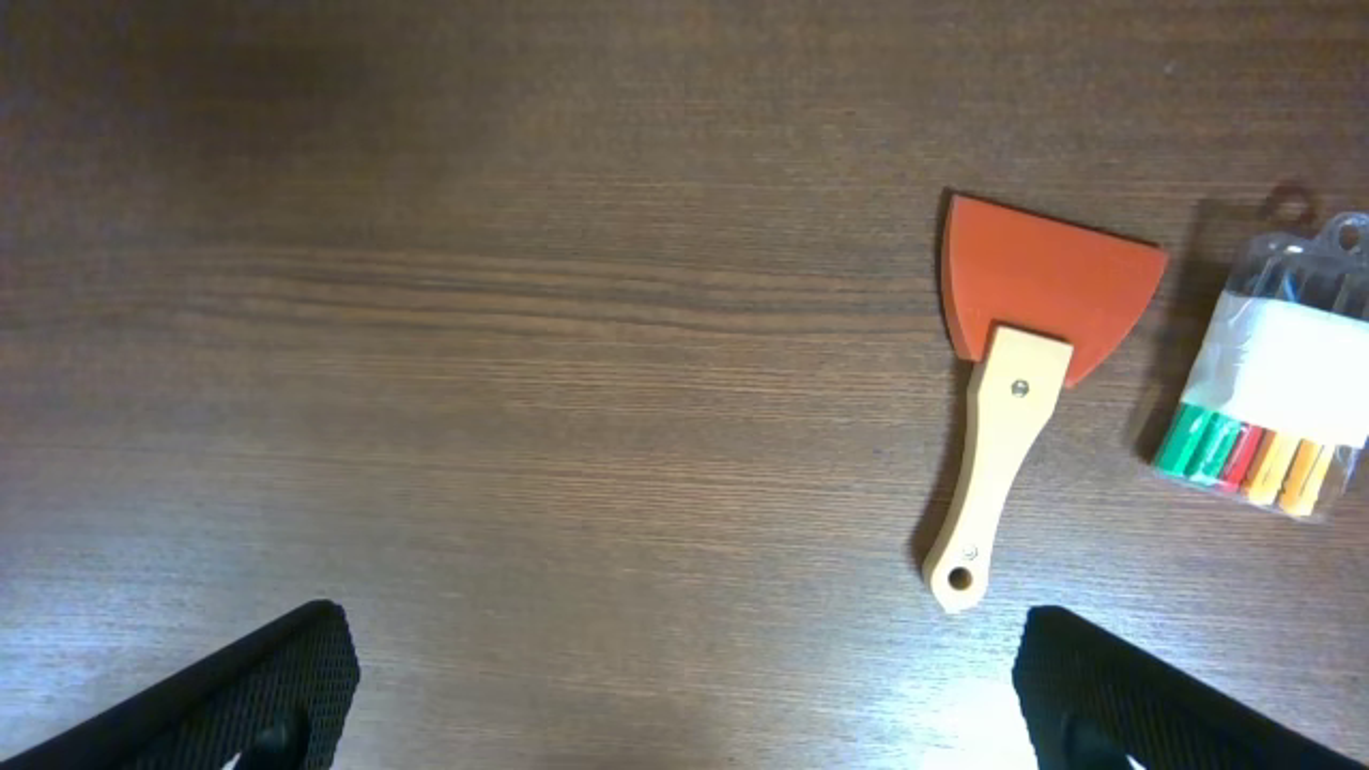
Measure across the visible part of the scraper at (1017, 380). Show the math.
Actual size ≈ 18.1 cm
Edge pixels: (955, 610), (1060, 222)
Size in the image = sqrt((1060 - 955)^2 + (610 - 222)^2) = 402 px
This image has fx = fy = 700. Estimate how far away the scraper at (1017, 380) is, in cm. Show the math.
Depth = focal length * actual size / size in the image = 700 * 18.1 / 402 = 31.5 cm
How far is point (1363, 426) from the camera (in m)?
0.282
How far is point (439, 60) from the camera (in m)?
0.337
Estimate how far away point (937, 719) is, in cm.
32.8
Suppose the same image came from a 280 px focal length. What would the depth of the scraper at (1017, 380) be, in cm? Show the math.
Depth = focal length * actual size / size in the image = 280 * 18.1 / 402 = 12.6 cm
